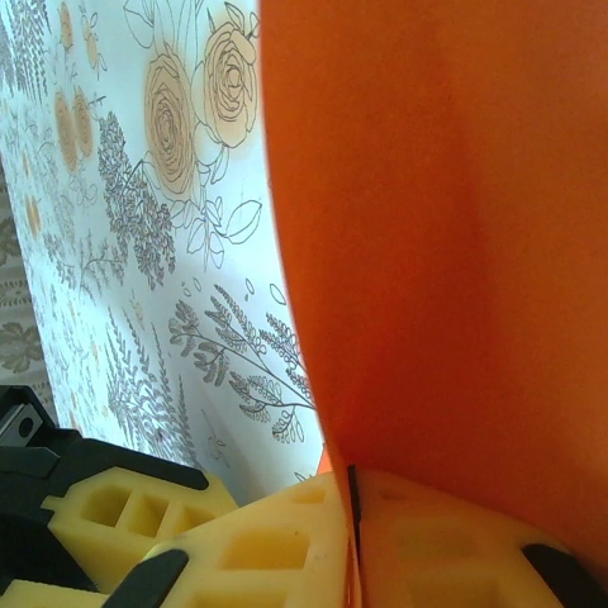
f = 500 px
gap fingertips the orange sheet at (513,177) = 2.5 inches
